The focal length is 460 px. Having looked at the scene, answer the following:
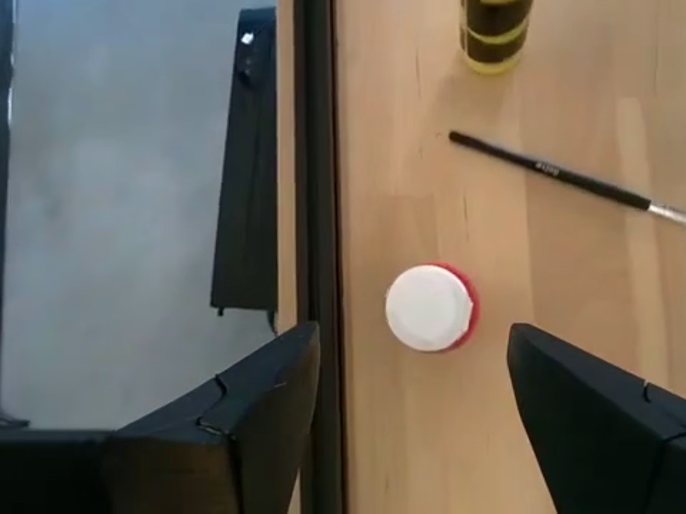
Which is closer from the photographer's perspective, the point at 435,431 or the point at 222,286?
the point at 435,431

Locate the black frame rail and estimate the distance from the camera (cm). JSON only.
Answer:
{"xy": [316, 159], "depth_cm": 25.4}

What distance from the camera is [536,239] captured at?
23.0 cm

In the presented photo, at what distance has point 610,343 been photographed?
21.5cm

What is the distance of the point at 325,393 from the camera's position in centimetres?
24.0

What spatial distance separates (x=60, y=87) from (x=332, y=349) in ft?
5.058

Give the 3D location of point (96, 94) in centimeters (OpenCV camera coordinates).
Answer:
(-71.5, -47.1, 138.3)

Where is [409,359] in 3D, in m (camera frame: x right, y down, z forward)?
(0.035, 0.053, 0.239)

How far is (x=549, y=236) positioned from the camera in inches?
8.99

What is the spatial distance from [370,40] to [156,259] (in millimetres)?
1135

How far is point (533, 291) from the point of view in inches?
8.95

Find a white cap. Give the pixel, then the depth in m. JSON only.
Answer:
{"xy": [433, 306], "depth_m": 0.143}

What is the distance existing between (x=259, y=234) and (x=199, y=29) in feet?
3.196

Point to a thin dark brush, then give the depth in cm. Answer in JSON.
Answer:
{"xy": [580, 182], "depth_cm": 22.5}

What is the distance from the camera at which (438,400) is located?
0.765ft

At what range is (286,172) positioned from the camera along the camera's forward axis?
0.840ft

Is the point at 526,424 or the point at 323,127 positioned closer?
the point at 526,424

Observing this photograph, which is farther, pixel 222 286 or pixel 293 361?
pixel 222 286

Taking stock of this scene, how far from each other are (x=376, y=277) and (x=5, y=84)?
1700 millimetres

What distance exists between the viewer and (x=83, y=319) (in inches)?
51.23
